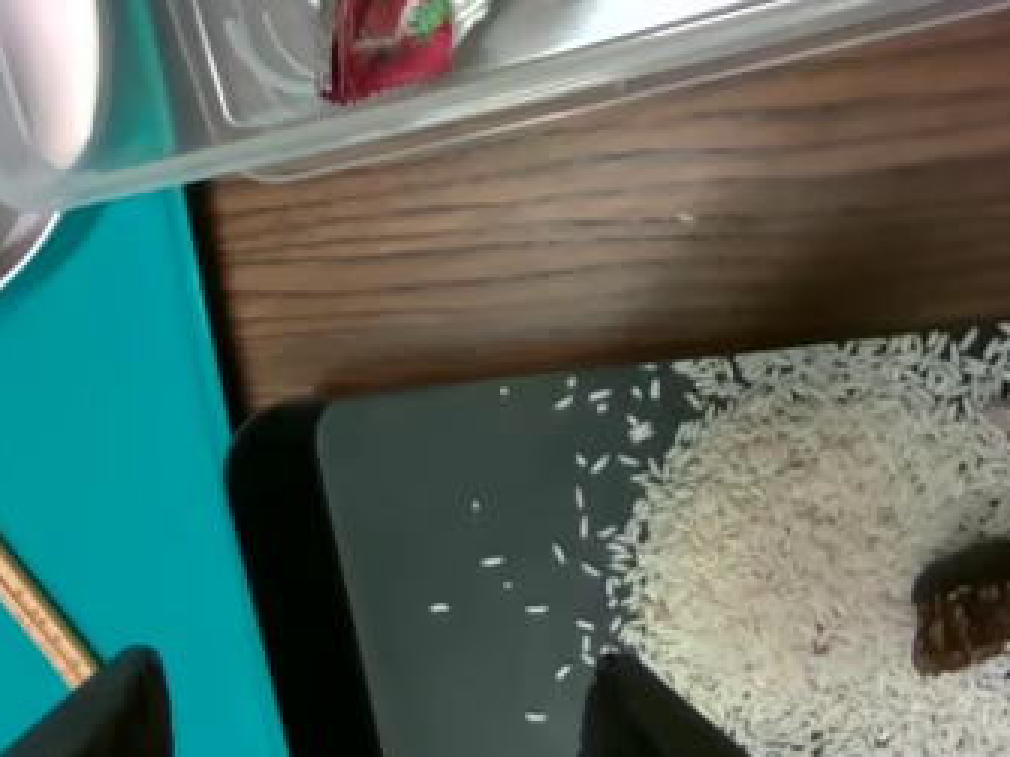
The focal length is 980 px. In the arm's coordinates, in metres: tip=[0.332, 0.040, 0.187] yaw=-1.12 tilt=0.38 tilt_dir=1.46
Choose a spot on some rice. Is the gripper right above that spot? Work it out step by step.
Rice: at (833, 559)
Spot straight below the gripper: (598, 318)
Offset right in the image: about 0.067 m
Offset up in the image: about -0.059 m
Image right, in the arm's axes = (cos(yaw), sin(yaw)) = (cos(-1.12), sin(-1.12)) = (0.436, -0.900)
Image up, in the arm's axes = (-sin(yaw), cos(yaw)) = (0.900, 0.436)
Move = offset right * image right + offset up * image up = 0.067 * (0.436, -0.900) + (-0.059) * (0.900, 0.436) = (-0.024, -0.086) m
Goal = tip + move = (0.332, 0.040) + (-0.024, -0.086) = (0.308, -0.046) m
Distance to move = sqrt((-0.024)^2 + (-0.086)^2) = 0.089 m
Lined up (within 0.02 m)? 0.089 >= 0.02, so no
